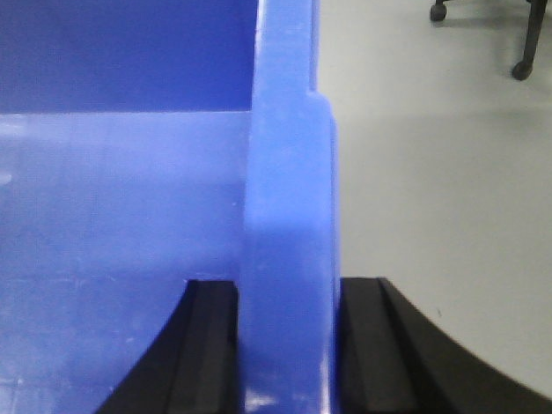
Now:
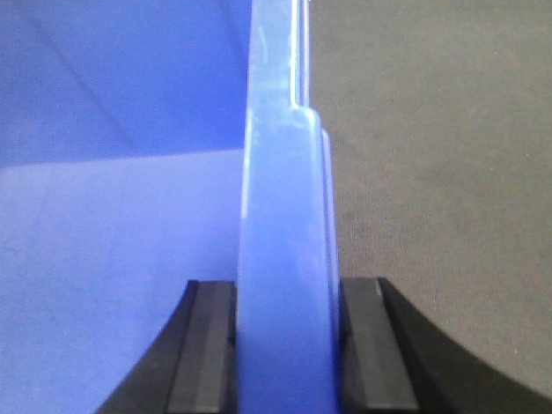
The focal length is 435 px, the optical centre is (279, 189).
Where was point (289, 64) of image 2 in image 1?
moved
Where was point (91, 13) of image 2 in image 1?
out of view
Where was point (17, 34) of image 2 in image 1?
out of view
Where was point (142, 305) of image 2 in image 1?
[118, 250]
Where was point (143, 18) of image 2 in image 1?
out of view
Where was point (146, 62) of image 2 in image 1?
out of view
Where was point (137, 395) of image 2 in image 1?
on the gripper
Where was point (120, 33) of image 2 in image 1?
out of view
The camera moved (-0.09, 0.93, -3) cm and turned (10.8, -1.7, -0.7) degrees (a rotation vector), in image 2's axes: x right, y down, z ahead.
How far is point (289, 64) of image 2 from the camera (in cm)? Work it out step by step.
Same point in image 1: it moved, so can't triangulate
Depth by eye ≈ 13.3 cm
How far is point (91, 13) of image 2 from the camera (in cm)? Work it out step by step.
Same point in image 1: out of view, so can't triangulate
Depth by eye ≈ 23.1 cm
